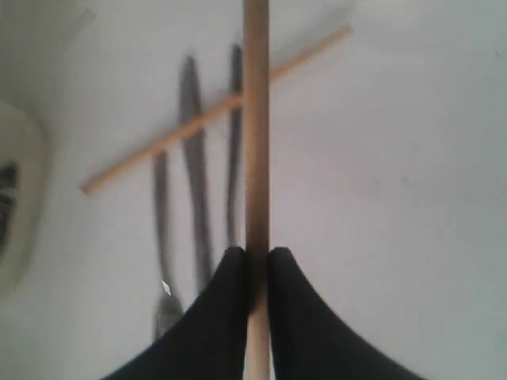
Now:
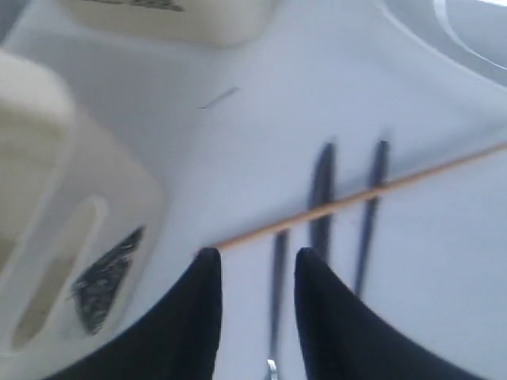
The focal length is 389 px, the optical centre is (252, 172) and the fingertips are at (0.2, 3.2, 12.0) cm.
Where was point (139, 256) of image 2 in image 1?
[21, 193]
